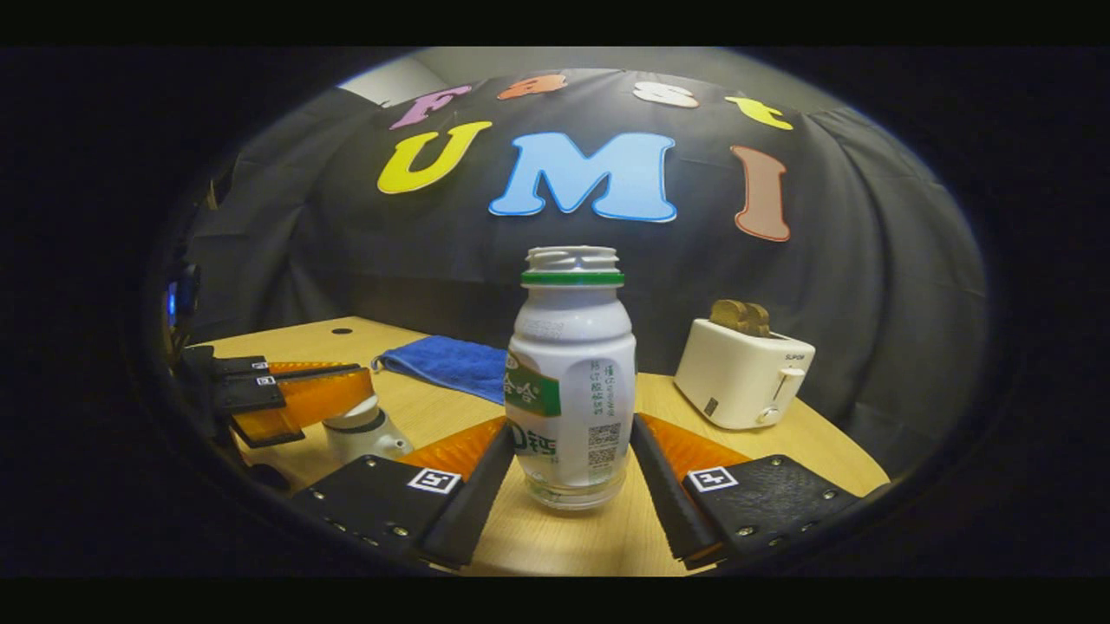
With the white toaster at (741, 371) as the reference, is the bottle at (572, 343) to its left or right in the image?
left
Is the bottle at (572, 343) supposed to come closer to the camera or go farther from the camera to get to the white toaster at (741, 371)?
farther
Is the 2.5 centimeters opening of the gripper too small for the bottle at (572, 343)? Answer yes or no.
yes
